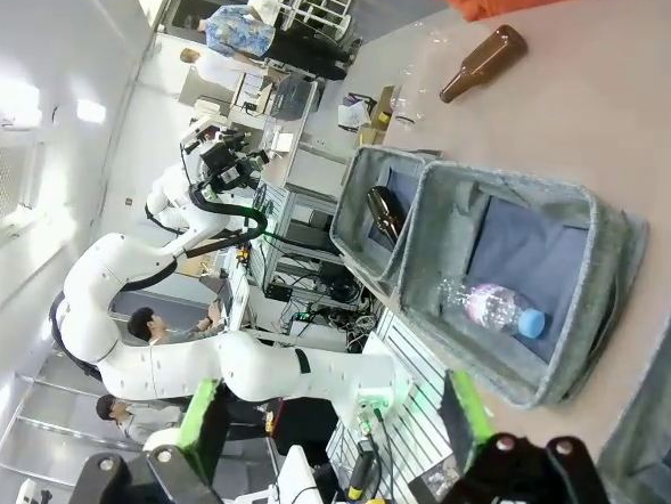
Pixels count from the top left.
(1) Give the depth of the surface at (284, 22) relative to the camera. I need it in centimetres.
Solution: 466.4 centimetres
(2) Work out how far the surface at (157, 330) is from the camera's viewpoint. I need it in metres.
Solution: 3.193 metres
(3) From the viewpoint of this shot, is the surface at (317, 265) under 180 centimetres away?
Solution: no
